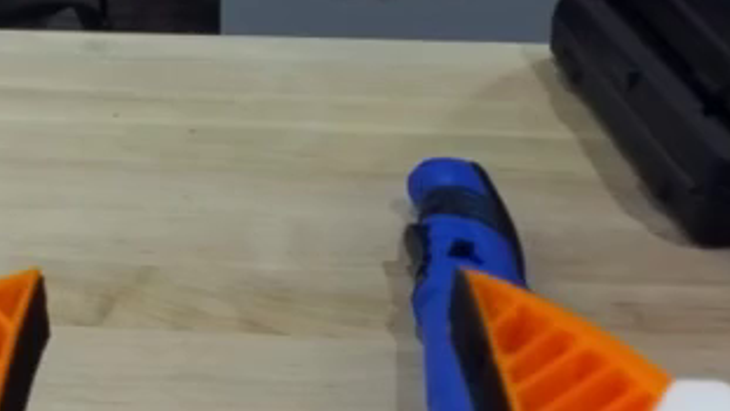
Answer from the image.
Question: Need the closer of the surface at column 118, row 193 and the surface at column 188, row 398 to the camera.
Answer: The surface at column 188, row 398, by the look of it.

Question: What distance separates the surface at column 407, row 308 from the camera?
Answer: I'd say 424 mm.

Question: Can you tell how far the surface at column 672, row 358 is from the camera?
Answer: 416 mm from the camera.

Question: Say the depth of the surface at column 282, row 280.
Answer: Its depth is about 432 mm.

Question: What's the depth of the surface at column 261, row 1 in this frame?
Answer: Depth: 1565 mm.

